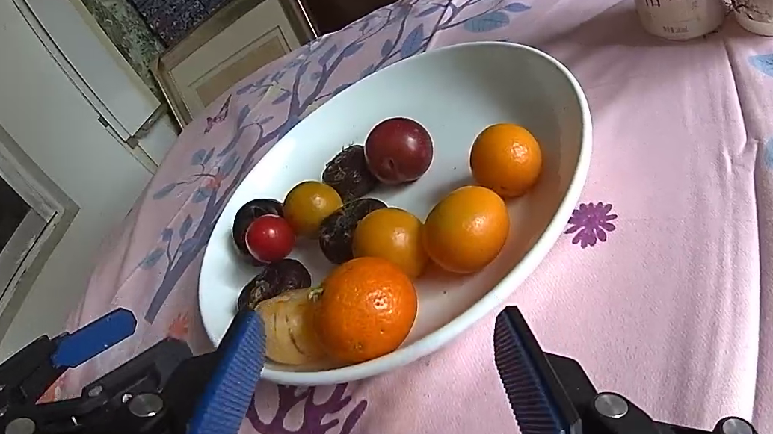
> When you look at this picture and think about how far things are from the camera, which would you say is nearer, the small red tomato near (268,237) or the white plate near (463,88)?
the small red tomato
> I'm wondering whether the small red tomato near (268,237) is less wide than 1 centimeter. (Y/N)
N
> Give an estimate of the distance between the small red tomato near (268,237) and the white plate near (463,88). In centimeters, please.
about 16.6 centimeters
